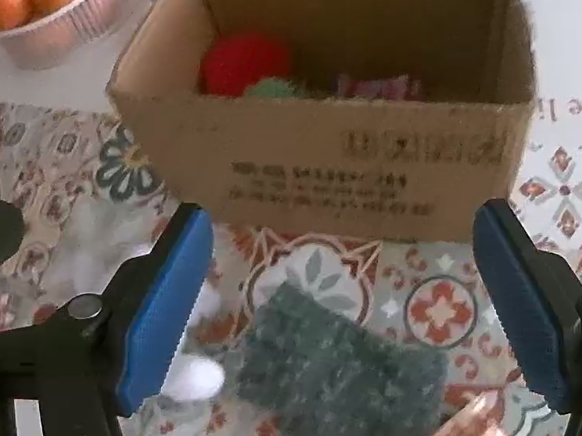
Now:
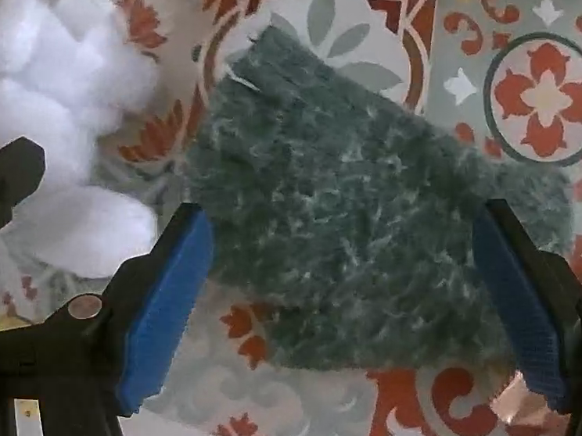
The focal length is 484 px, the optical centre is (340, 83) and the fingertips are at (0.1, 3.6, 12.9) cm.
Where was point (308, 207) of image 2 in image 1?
[305, 367]
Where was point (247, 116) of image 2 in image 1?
[275, 324]
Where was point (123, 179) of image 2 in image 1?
[197, 353]
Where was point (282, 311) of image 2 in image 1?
[290, 419]
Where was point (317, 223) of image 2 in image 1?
[309, 374]
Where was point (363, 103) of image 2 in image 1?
[332, 319]
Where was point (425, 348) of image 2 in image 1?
out of view
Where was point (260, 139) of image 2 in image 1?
[281, 335]
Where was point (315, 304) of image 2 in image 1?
[307, 414]
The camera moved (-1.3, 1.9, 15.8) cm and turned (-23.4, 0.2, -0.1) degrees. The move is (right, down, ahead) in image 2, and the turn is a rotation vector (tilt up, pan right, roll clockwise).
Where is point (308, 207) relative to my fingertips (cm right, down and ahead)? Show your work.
In image 1: (305, 367)
Lens distortion: too large to triangulate
Depth ≈ 13.9 cm
Right of the camera = (x - centre x) · depth / focal length = (308 - 340) · 13.9 / 484 = -0.9 cm
Down from the camera = (y - centre y) · depth / focal length = (207 - 83) · 13.9 / 484 = 3.6 cm
From the fingertips = (right, down, depth) - fingertips = (-0.9, 3.6, 13.9) - (0.1, 3.6, 12.9) = (-1.0, 0.0, 1.0) cm
Would closing now pinch that exact spot? maybe
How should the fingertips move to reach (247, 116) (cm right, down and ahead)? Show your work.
In image 1: (275, 324)
Lens distortion: too large to triangulate
Depth ≈ 14.4 cm
Right of the camera = (x - centre x) · depth / focal length = (247 - 340) · 14.4 / 484 = -2.8 cm
Down from the camera = (y - centre y) · depth / focal length = (116 - 83) · 14.4 / 484 = 1.0 cm
From the fingertips = (right, down, depth) - fingertips = (-2.8, 1.0, 14.4) - (0.1, 3.6, 12.9) = (-2.9, -2.6, 1.5) cm
Would closing now pinch that exact spot? no
